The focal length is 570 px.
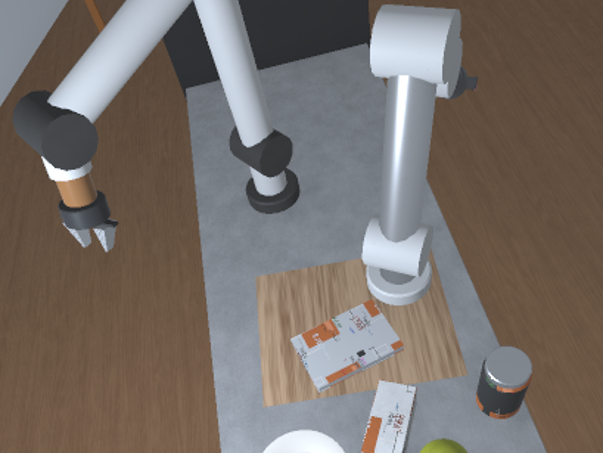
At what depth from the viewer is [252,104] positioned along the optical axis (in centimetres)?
111.1

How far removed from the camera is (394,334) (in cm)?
102.2

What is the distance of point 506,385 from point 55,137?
768 mm

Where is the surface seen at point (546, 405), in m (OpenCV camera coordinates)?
(0.818, 0.594, 1.834)

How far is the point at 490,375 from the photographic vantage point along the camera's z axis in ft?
2.710

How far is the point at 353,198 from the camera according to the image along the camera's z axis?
1.286m

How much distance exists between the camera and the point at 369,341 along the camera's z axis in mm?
1020

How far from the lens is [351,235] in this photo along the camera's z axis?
1.216m

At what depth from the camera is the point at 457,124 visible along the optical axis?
281.2 cm

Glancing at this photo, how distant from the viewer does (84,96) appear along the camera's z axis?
905mm

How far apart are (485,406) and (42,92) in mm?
865

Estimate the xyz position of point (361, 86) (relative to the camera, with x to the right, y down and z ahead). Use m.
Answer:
(0.157, -0.355, 1.545)
